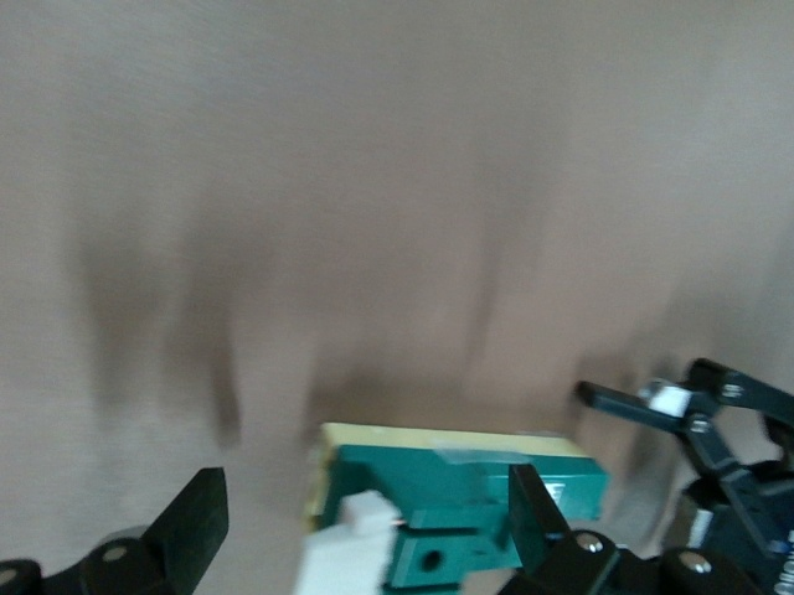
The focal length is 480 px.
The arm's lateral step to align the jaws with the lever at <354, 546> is 0.1 inches to the left.
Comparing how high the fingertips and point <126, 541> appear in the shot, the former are higher.
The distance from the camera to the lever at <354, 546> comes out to 5.4 inches.
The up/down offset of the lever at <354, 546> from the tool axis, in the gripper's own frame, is 0.3 inches down.
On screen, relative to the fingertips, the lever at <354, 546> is lower.
